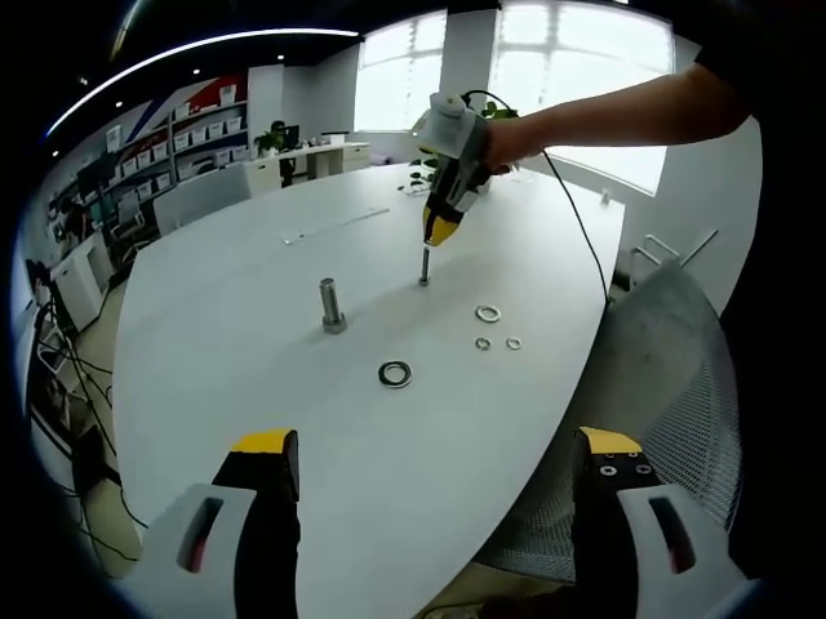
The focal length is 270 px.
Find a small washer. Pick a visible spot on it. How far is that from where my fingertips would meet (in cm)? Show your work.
Where the fingertips would meet: at (435, 443), depth ≈ 11.6 cm
Small washer: at (403, 366), depth ≈ 29.0 cm
Forward = object depth - fingertip depth = 29.0 - 11.6 = 17.4 cm
Right of the fingertips ≈ -3.0 cm
Down from the fingertips ≈ -0.3 cm
Distance = sqrt(forward^2 + right^2 + down^2) = sqrt(17.4^2 + (-3.0)^2 + (-0.3)^2) = 17.7 cm
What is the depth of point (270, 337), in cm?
30.6
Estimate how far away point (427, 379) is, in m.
0.279
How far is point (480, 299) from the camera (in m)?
0.396
